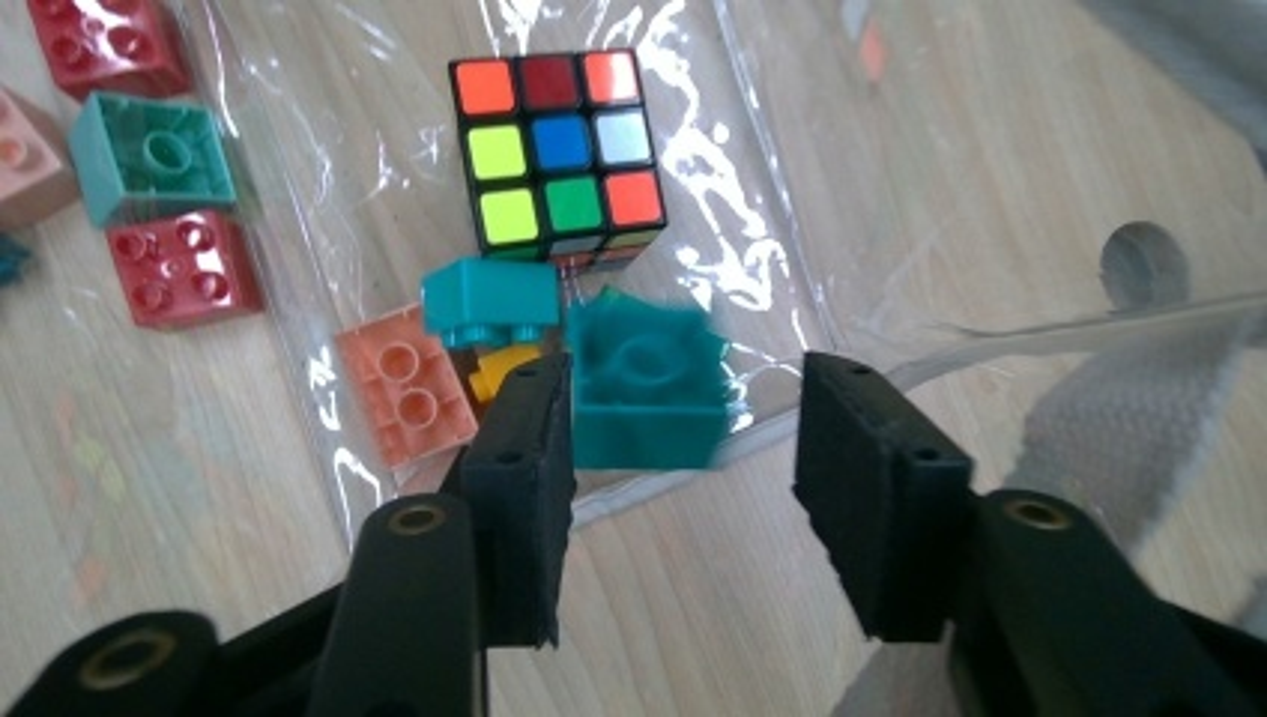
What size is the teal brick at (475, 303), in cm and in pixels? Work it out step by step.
Real size ≈ 4.2 cm
Opposite edges: (422, 303), (560, 303)
Size in the image = 560 − 422 = 138 px
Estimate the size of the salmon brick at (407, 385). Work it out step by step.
Real size ≈ 4.7 cm
Opposite edges: (380, 317), (434, 453)
Size in the image = √((434 − 380)² + (453 − 317)²) = 146 px
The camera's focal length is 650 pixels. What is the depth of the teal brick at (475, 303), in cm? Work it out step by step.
Distance = focal length × real size / size in the image = 650 × 4.2 / 138 = 19.8 cm
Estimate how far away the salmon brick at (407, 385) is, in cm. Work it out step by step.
Distance = focal length × real size / size in the image = 650 × 4.7 / 146 = 20.9 cm
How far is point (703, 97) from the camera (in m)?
0.258
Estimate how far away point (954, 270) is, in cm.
27.6
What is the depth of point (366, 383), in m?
0.206
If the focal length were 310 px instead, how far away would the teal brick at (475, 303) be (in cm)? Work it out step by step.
Distance = focal length × real size / size in the image = 310 × 4.2 / 138 = 9.4 cm
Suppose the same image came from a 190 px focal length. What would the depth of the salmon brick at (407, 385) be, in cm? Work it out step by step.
Distance = focal length × real size / size in the image = 190 × 4.7 / 146 = 6.1 cm
